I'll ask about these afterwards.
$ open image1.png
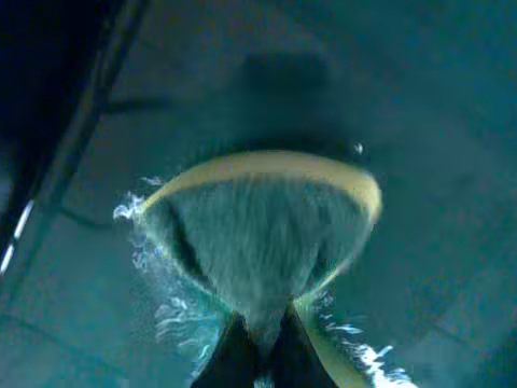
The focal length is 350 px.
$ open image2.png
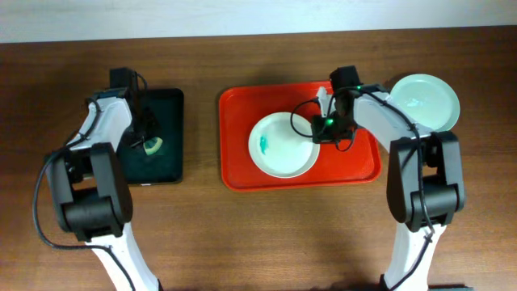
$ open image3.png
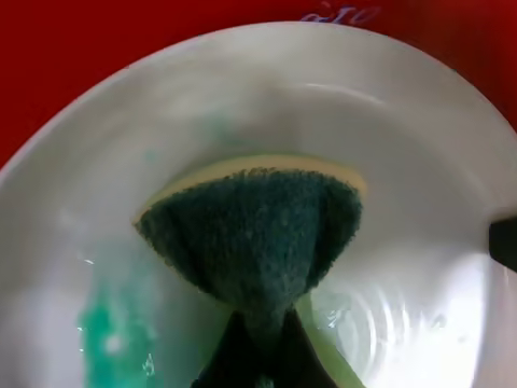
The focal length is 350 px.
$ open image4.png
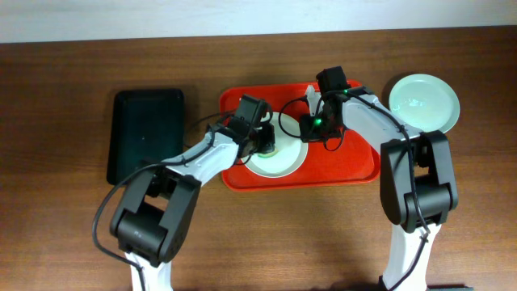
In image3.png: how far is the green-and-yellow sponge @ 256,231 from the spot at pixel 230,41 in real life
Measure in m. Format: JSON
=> {"answer_m": 0.048}
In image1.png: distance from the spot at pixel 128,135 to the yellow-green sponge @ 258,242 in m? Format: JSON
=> {"answer_m": 0.045}
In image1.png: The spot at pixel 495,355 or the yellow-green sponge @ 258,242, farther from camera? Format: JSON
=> {"answer": "spot at pixel 495,355"}
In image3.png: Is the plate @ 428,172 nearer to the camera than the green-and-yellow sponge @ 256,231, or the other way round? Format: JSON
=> {"answer": "green-and-yellow sponge"}
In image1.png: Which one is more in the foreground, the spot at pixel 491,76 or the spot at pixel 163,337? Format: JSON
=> {"answer": "spot at pixel 491,76"}
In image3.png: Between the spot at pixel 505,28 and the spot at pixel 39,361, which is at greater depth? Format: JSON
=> {"answer": "spot at pixel 505,28"}
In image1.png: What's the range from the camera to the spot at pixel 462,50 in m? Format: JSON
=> {"answer_m": 0.087}
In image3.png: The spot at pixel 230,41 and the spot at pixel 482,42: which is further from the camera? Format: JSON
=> {"answer": "spot at pixel 482,42"}
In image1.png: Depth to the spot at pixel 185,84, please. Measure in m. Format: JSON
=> {"answer_m": 0.091}
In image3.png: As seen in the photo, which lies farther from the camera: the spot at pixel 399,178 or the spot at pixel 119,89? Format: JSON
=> {"answer": "spot at pixel 399,178"}
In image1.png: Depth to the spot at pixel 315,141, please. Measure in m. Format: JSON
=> {"answer_m": 0.093}
